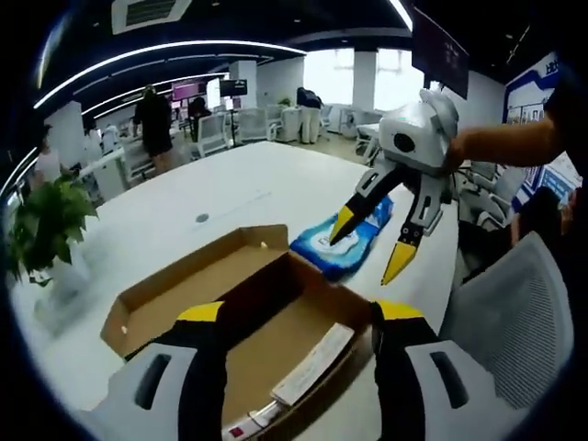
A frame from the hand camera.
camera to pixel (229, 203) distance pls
55.6 centimeters
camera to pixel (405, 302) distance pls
28.9 centimeters
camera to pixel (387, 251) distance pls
40.0 centimeters
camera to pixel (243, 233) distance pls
38.6 centimeters
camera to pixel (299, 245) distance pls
36.0 centimeters
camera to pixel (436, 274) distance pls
33.5 centimeters
